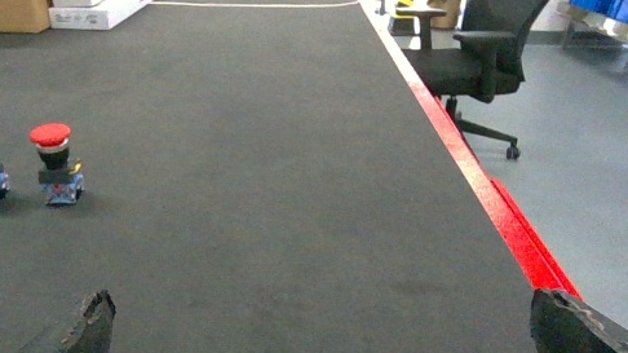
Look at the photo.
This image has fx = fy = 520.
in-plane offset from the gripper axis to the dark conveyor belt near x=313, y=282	0.021 m to the right, 0.214 m down
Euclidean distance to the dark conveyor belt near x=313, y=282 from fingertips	0.344 m
